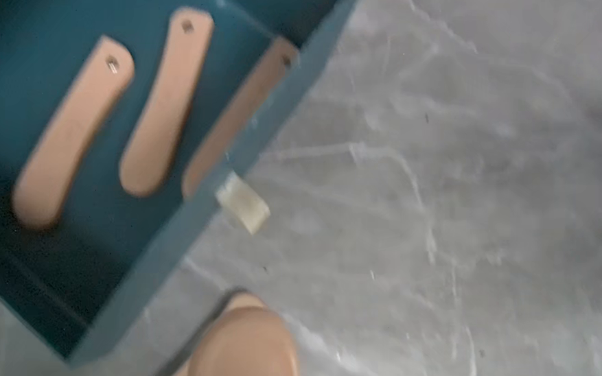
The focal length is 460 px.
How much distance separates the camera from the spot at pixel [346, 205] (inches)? 9.9 in
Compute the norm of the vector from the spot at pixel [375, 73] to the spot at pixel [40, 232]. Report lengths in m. 0.201 m
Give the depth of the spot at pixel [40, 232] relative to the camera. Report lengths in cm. 21.7 cm
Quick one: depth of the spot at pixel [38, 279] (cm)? 21.0 cm
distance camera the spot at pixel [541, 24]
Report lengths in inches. 12.1 in
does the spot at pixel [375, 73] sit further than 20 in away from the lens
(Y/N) N
